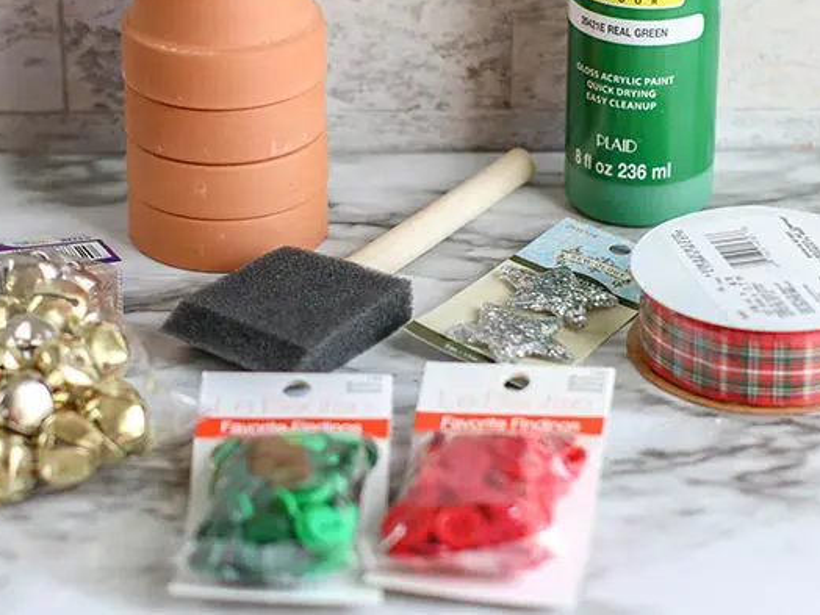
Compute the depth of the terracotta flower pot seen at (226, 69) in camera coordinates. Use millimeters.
903 millimeters, roughly.
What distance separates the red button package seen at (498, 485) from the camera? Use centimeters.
I'd say 78.8 centimeters.
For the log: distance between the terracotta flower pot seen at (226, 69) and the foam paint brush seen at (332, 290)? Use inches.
Best guess: 3.1 inches.
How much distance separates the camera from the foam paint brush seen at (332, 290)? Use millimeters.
884 millimeters or so.
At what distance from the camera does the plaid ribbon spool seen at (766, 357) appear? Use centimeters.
That's 84.8 centimeters.
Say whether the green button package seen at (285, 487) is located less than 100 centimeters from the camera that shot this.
Yes
